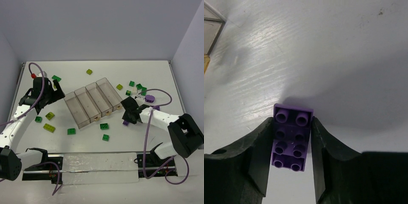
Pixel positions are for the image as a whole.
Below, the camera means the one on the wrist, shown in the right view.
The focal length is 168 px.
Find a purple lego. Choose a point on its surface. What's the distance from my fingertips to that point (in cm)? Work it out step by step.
Where the fingertips would meet: pixel (292, 121), depth ≈ 14.9 cm
Purple lego: pixel (292, 138), depth ≈ 14.3 cm
Ahead = object depth − fingertip depth = 14.3 − 14.9 = -0.6 cm
Right of the fingertips ≈ 0.0 cm
Down from the fingertips ≈ 1.3 cm
Distance = √(ahead² + right² + down²) = √((-0.6)² + 0.0² + 1.3²) = 1.4 cm
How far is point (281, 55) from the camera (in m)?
0.136
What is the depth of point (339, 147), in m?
0.082
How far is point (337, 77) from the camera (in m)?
0.135
